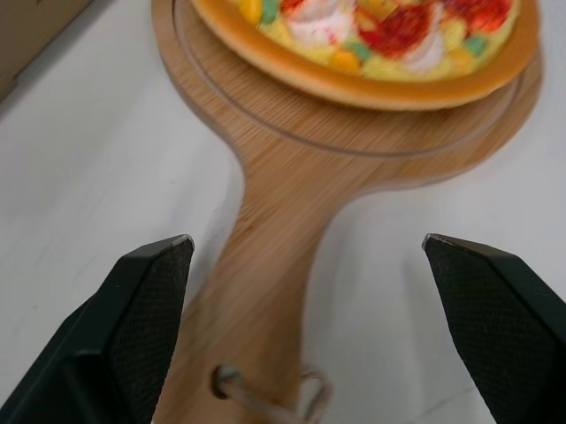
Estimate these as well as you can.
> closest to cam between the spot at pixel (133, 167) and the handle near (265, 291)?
handle near (265, 291)
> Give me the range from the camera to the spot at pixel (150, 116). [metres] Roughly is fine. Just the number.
0.14
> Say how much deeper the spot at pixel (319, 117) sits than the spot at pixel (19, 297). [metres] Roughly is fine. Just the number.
0.03
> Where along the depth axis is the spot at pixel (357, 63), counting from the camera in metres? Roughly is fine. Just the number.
0.13
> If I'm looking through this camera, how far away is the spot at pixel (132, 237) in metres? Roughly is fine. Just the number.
0.12
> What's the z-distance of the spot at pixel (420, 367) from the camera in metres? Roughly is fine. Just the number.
0.11
